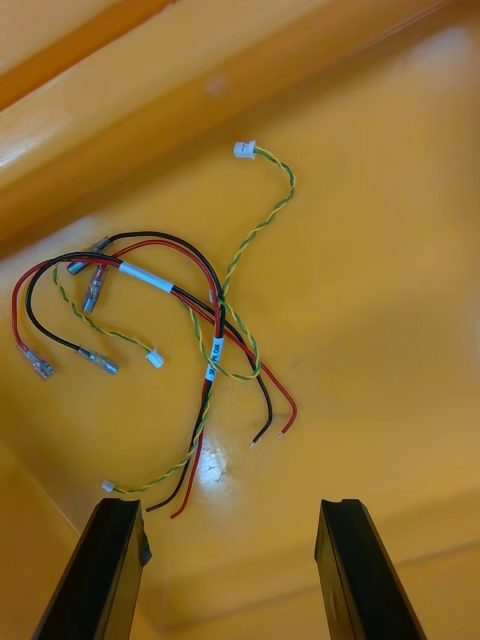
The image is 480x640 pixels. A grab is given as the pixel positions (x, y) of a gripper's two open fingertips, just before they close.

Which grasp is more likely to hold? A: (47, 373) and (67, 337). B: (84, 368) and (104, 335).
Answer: B

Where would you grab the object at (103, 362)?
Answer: [[84, 370], [104, 333]]

